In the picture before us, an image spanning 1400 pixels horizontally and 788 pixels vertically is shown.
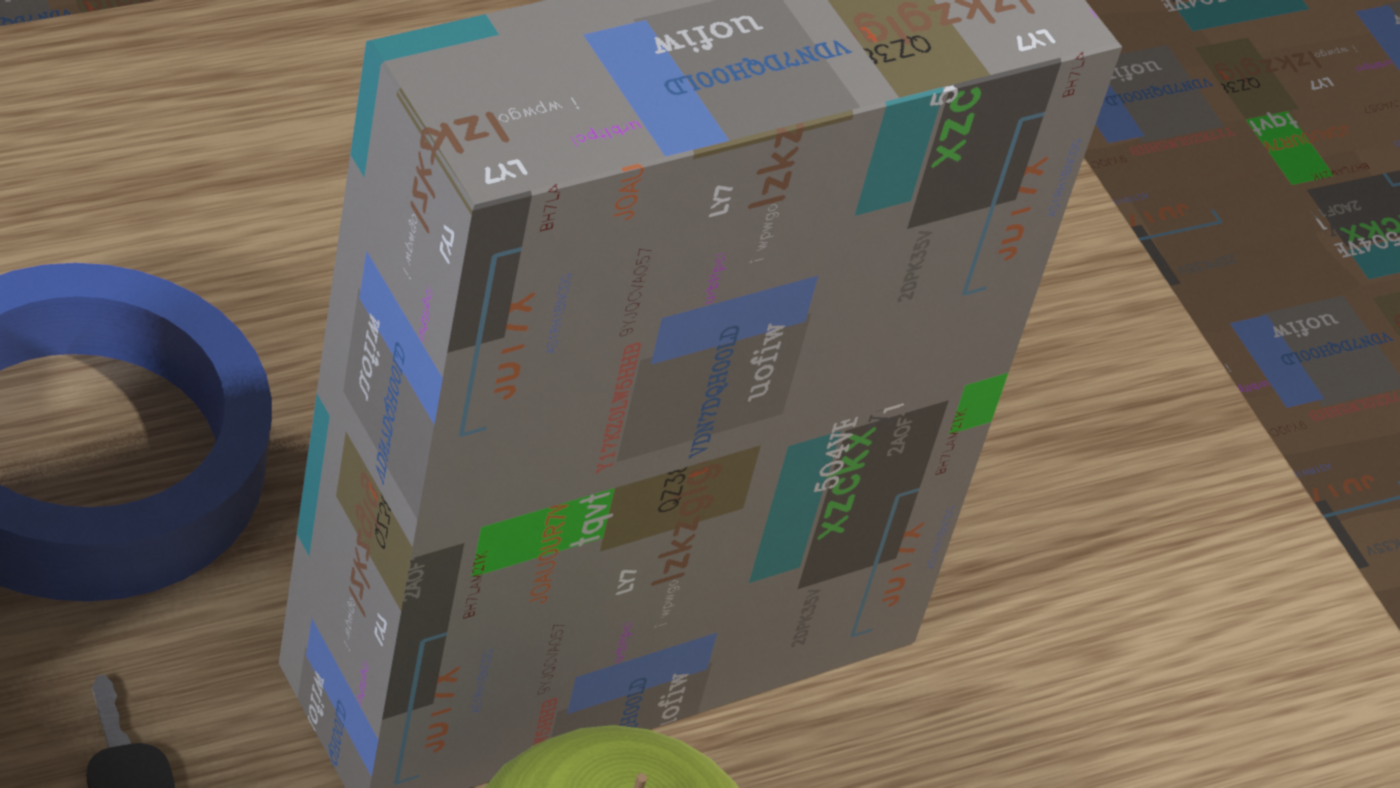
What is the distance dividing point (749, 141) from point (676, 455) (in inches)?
4.25

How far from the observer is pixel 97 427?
40.07 inches

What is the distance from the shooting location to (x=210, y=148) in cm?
109.7

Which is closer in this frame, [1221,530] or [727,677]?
[727,677]

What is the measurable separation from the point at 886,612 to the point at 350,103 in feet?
0.822

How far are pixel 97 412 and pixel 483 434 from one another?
21.6 cm

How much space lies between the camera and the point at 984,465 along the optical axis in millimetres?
1065

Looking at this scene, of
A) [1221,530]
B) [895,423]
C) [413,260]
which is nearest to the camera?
[413,260]

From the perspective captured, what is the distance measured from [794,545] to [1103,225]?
9.42 inches

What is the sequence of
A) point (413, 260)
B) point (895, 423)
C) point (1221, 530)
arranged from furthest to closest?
point (1221, 530) → point (895, 423) → point (413, 260)

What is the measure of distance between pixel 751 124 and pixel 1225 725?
28.9cm

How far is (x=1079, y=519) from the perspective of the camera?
1058mm

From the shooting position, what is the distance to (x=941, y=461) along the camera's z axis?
37.38 inches

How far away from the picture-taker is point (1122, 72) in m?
2.165

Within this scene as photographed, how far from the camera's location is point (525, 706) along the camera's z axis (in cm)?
94.0

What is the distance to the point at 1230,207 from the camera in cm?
210.3

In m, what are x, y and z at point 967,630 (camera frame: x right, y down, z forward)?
(0.075, 0.066, 1.023)

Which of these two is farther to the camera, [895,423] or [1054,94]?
[895,423]

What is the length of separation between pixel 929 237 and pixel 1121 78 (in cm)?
131.5

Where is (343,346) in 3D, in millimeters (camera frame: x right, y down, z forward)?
(-85, -11, 869)

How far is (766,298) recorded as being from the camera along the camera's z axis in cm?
85.6

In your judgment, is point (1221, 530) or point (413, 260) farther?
point (1221, 530)

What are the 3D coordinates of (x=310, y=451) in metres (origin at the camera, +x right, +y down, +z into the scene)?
(-0.097, 0.014, 0.908)
